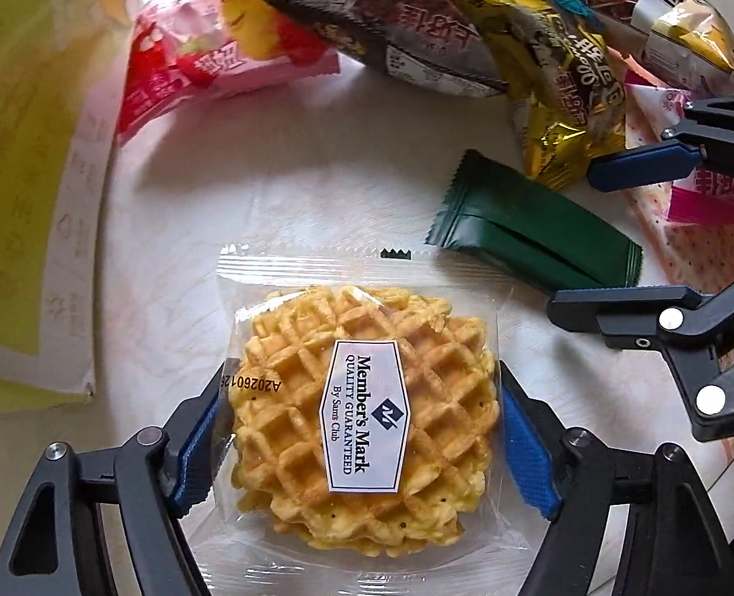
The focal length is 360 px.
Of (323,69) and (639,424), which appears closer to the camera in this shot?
(639,424)

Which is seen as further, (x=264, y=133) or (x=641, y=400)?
(x=264, y=133)

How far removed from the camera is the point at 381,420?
0.085 m

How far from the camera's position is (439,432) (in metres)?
0.085

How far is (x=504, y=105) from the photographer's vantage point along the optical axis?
0.505ft

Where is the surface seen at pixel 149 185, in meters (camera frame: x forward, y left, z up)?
(0.137, 0.100, 0.050)

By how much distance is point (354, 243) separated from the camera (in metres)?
0.129

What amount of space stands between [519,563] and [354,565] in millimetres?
60

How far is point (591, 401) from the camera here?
0.110 m

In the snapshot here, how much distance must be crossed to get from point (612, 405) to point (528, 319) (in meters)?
0.050

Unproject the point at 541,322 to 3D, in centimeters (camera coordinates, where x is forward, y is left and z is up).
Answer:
(12.0, -6.3, -1.0)

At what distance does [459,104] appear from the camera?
153 mm

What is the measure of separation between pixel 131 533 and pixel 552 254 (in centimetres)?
14.6

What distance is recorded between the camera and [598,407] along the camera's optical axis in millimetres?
109

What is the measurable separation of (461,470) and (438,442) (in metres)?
0.010

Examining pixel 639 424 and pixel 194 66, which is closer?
pixel 639 424

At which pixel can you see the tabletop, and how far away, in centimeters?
(308, 189), 13.6 centimeters

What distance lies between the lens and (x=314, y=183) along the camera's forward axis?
0.450 feet
